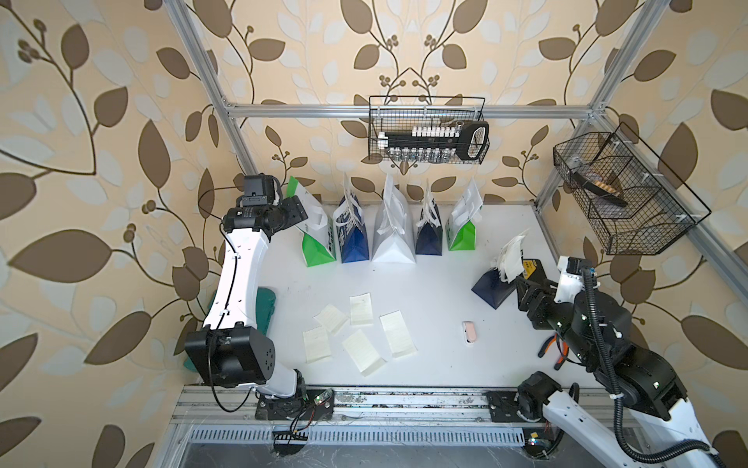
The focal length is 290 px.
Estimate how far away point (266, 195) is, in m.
0.606
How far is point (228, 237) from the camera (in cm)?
50.1
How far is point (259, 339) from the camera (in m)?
0.445
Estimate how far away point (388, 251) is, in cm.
103.8
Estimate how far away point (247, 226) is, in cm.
52.2
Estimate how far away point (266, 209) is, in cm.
56.6
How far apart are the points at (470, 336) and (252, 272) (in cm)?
63.2
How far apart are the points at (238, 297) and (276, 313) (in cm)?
52.3
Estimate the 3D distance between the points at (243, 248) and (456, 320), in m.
0.659
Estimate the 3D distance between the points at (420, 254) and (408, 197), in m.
0.297
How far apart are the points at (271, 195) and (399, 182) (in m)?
0.654
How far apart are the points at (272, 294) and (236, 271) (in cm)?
52.1
